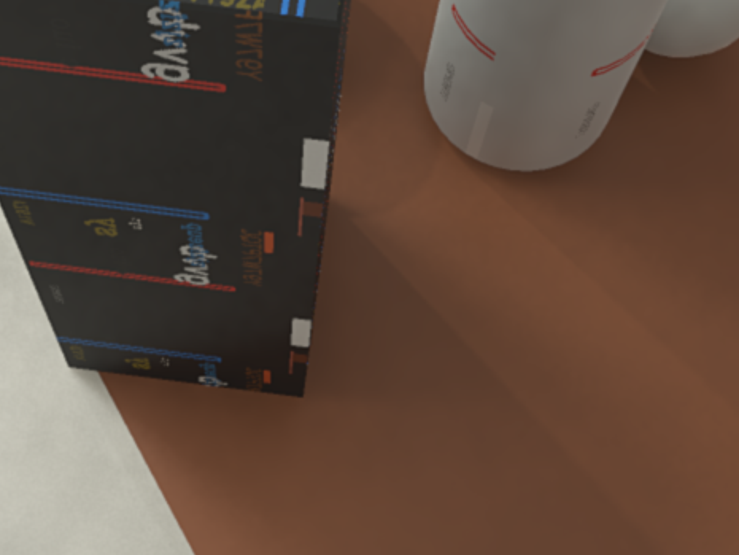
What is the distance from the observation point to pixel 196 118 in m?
0.272

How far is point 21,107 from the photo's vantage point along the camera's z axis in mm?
275

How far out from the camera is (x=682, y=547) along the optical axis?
433mm

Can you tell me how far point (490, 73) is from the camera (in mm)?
421

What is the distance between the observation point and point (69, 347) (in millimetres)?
419

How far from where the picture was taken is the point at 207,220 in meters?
0.318

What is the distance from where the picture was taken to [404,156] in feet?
1.556

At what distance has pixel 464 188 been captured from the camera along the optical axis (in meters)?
0.472
